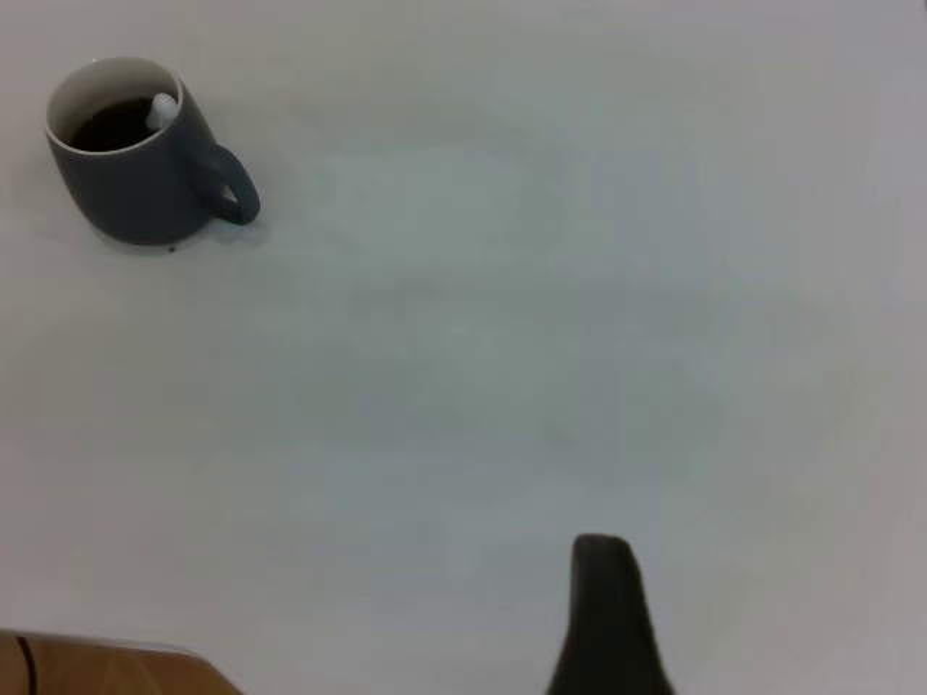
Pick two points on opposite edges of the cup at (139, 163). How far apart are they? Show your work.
True span ≈ 9.5 cm
Edge pixels: (78, 207), (203, 118)
Apparent span = √((203 - 78)² + (207 - 118)²) = 153 px
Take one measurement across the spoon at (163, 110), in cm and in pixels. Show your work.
True span ≈ 2.1 cm
Edge pixels: (158, 129), (169, 94)
Apparent span = √((169 - 158)² + (129 - 94)²) = 37 px
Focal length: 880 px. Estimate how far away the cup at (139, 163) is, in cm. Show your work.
Distance from the camera = focal length · true span / apparent span = 880 · 9.5 / 153 = 54.6 cm
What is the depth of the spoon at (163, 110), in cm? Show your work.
Distance from the camera = focal length · true span / apparent span = 880 · 2.1 / 37 = 49.9 cm
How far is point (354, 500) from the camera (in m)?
0.490
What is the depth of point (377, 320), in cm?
54.8
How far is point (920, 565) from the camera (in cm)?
47.5
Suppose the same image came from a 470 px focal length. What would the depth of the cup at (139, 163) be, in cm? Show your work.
Distance from the camera = focal length · true span / apparent span = 470 · 9.5 / 153 = 29.2 cm
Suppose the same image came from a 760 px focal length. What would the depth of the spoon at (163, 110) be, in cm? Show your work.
Distance from the camera = focal length · true span / apparent span = 760 · 2.1 / 37 = 43.1 cm
